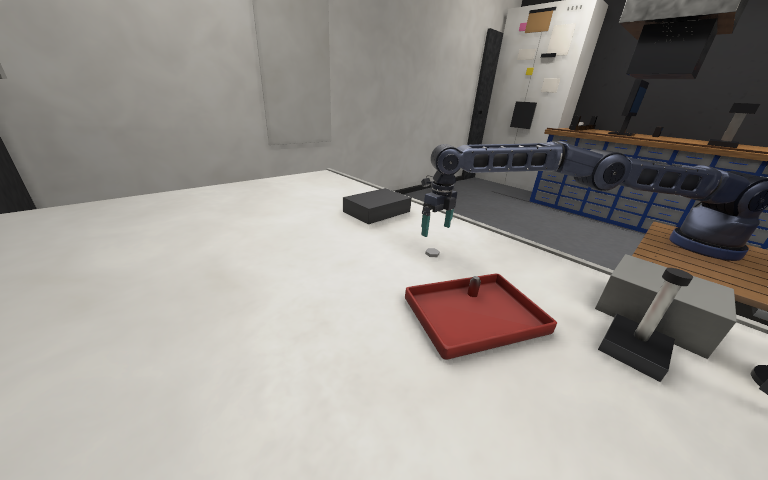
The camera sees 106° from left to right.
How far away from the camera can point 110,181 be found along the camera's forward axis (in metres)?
2.09

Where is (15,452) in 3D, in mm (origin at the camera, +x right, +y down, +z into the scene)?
(-524, 302, 413)

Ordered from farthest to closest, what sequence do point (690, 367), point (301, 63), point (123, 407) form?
point (301, 63) → point (690, 367) → point (123, 407)

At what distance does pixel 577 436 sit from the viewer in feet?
1.57

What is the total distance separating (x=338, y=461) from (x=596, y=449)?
406 millimetres

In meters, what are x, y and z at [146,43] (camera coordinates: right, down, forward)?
(-1.606, -1.329, 1.965)

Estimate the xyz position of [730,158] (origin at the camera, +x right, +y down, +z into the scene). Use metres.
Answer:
(3.344, -0.786, 2.804)

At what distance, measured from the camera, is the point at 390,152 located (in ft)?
12.71

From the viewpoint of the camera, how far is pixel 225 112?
7.945 feet

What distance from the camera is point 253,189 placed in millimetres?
1535

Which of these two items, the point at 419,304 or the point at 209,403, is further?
the point at 419,304

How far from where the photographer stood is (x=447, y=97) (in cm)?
425.7

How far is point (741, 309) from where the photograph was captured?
1025mm

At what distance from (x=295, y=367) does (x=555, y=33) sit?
5.29m

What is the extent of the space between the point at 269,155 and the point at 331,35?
51.00 inches

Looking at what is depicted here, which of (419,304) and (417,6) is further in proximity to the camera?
(417,6)

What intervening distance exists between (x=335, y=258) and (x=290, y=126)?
2.33 m

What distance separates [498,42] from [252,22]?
149.00 inches

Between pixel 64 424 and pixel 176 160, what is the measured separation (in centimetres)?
237.5

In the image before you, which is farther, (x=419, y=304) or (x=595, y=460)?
(x=419, y=304)

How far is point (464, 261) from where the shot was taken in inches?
38.48

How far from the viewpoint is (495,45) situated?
4.46 m

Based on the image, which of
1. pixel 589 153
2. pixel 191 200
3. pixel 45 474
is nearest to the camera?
pixel 45 474
